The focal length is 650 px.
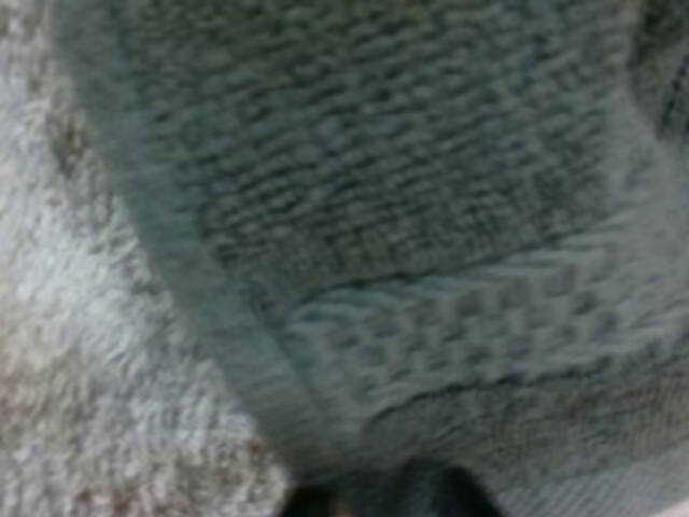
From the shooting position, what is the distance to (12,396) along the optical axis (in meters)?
0.092

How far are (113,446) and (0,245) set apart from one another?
0.110 ft

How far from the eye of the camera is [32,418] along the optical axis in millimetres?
94

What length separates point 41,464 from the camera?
9.5cm

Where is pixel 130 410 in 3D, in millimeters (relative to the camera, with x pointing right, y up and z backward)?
(-34, -21, -99)

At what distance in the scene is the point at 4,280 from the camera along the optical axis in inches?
3.49

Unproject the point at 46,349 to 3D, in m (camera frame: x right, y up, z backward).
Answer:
(-0.044, -0.011, -0.093)

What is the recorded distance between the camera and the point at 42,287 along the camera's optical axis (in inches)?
3.61

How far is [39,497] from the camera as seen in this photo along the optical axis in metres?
0.096

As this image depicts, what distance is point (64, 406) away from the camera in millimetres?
95

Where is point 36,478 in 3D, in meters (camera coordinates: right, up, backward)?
(-0.046, -0.030, -0.095)

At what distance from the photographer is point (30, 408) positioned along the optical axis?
9.3 centimetres

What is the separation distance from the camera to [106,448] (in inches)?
3.88
